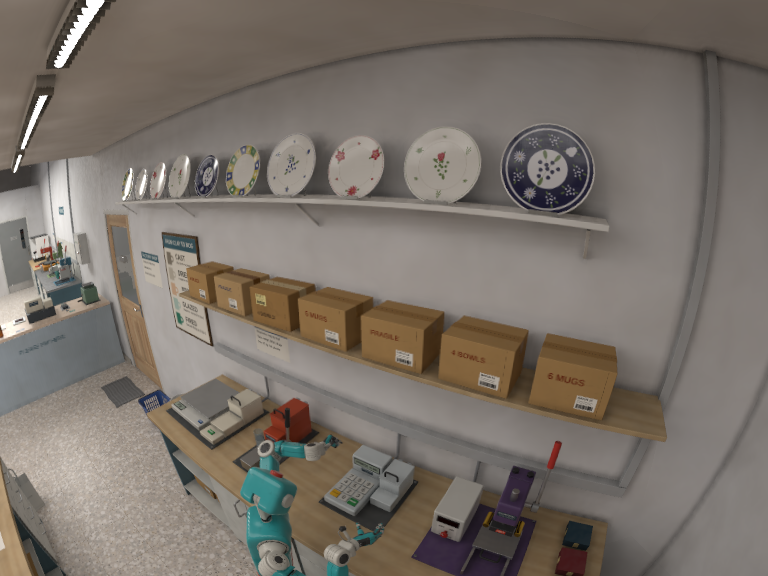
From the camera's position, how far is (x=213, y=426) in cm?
194.1

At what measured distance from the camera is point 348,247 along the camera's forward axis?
5.365 ft

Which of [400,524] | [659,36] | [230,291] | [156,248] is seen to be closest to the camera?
[659,36]

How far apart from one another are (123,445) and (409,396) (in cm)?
300.3

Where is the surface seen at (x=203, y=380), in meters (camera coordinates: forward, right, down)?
(2.851, -1.565, 0.802)

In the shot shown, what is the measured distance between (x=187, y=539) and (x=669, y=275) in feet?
10.26

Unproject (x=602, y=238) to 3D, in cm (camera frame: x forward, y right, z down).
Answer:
(107.2, 73.2, -16.6)

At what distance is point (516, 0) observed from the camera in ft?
2.42

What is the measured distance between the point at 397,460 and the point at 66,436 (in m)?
3.58

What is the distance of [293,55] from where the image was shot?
1.28m

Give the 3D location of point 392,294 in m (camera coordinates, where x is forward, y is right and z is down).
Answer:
(1.578, 0.037, 0.028)

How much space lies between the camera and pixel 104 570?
1.45 metres

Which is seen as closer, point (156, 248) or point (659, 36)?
point (659, 36)

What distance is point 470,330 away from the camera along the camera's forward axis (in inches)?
48.87

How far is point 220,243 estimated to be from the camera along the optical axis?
216.3 centimetres

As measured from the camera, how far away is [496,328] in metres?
1.25

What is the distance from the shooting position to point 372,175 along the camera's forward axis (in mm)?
1323

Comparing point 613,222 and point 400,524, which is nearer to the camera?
point 613,222

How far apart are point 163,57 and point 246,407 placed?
188.8 cm

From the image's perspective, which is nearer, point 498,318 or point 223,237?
point 498,318

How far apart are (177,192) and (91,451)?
2.70m

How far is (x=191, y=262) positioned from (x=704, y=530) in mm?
3335

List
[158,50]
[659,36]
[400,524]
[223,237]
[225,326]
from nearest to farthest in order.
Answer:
1. [659,36]
2. [158,50]
3. [400,524]
4. [223,237]
5. [225,326]
